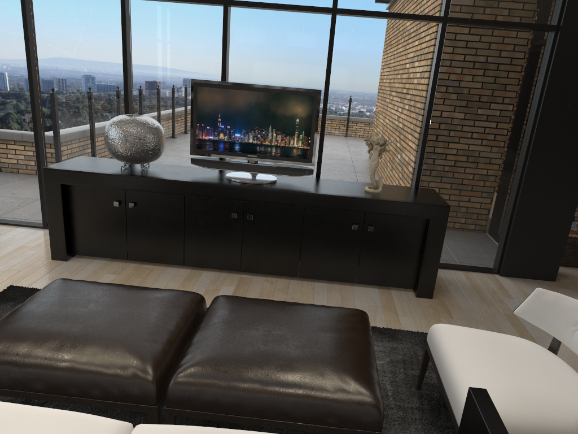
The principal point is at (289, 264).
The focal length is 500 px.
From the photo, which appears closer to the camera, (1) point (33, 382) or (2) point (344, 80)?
(1) point (33, 382)

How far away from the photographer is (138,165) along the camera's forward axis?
413 centimetres

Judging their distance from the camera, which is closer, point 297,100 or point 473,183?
point 297,100

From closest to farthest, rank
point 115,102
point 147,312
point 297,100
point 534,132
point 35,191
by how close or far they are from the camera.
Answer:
point 147,312, point 297,100, point 534,132, point 115,102, point 35,191

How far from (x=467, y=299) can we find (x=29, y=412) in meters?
3.27

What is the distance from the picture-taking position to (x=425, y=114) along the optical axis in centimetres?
414

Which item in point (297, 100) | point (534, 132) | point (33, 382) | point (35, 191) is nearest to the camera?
point (33, 382)

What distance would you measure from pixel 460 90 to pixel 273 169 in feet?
5.47

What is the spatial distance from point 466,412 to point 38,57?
14.5 feet

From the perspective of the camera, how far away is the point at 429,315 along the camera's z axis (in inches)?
141

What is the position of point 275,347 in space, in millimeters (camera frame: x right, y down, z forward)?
(-54, 337, 2042)

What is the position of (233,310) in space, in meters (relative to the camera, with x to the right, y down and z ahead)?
(-0.26, 0.21, 2.34)

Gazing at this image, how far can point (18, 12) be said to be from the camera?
4114mm

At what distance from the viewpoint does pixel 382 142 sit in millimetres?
3743

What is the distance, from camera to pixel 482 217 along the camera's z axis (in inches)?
173

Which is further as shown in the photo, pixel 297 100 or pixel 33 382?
pixel 297 100

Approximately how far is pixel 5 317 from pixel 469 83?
3691mm

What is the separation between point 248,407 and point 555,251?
358 cm

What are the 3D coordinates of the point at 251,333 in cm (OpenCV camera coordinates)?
(-16, 29, 213)

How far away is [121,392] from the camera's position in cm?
187

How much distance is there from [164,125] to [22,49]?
132cm

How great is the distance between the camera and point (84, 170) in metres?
3.74

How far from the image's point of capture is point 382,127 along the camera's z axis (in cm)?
421
